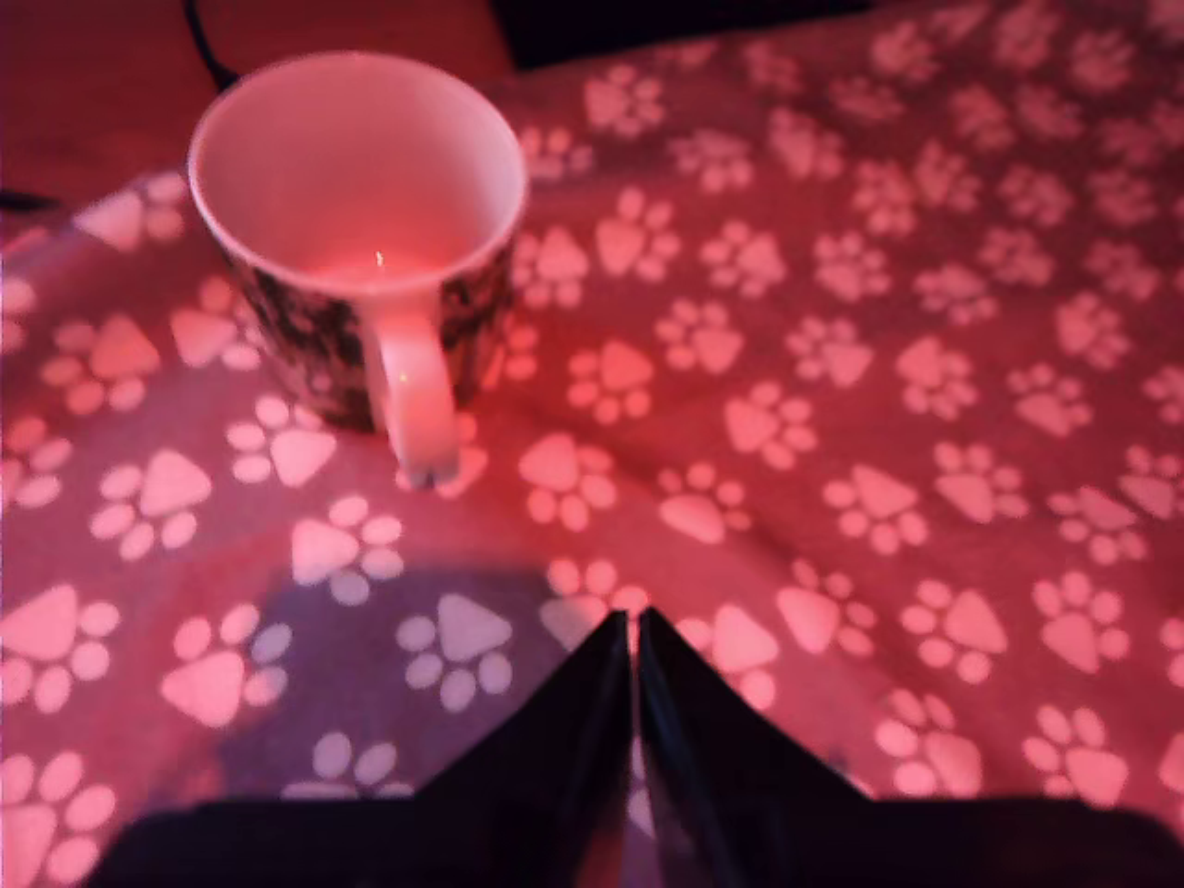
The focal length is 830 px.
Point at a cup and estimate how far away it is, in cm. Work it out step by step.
Location: (356, 206)
Endpoints: (292, 394), (408, 60)
Apparent size = √((408 − 292)² + (394 − 60)²) = 354 px
Physical size ≈ 10.1 cm
Depth = focal length × physical size ÷ apparent size = 830 × 10.1 ÷ 354 = 23.7 cm
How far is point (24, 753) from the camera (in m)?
0.21
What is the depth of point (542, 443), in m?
0.27
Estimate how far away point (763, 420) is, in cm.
28.8
